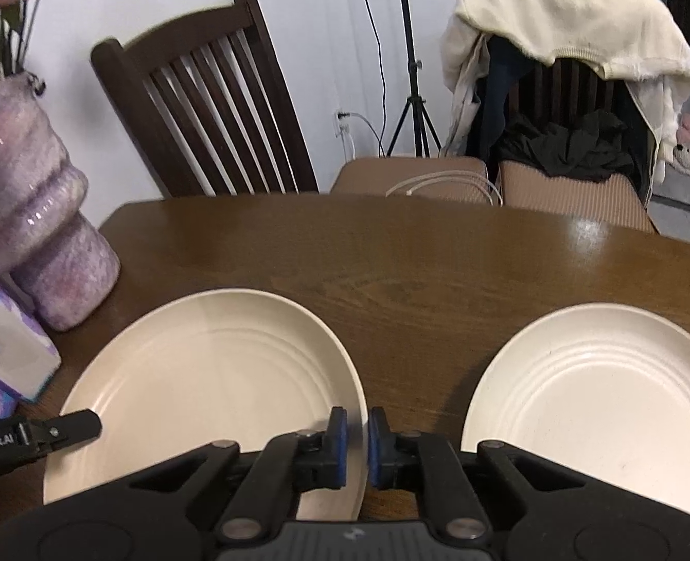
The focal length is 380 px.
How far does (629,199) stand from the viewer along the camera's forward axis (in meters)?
0.73

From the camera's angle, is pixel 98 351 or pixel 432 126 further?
pixel 432 126

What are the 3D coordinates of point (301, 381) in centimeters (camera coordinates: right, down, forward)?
(-2.1, 4.8, 17.9)

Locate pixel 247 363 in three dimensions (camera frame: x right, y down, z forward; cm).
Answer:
(-5.2, 4.3, 19.5)

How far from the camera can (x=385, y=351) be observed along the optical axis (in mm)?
248

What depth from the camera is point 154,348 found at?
0.670ft

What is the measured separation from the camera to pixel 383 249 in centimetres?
31.7

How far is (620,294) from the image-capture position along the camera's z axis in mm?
245

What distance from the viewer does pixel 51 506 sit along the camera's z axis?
45mm

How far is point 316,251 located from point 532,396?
0.692 feet

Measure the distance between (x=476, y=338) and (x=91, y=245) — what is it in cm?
35.9

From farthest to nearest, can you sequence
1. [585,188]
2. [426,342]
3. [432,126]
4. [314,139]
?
[432,126]
[314,139]
[585,188]
[426,342]

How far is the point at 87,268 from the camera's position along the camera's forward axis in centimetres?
31.7

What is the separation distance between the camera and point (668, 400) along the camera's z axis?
0.550 feet

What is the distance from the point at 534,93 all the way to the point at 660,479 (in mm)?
979

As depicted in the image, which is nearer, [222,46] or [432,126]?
[222,46]

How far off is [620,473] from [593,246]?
0.658 ft

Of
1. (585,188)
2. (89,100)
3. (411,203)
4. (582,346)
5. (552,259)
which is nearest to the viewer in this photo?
(582,346)

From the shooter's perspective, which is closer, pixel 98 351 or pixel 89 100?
pixel 98 351

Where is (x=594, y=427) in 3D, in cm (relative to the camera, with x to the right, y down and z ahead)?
(14.4, 8.0, 17.4)

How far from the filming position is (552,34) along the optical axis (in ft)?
2.27

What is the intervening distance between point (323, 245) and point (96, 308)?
0.24 meters

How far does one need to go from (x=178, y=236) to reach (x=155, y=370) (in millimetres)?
228
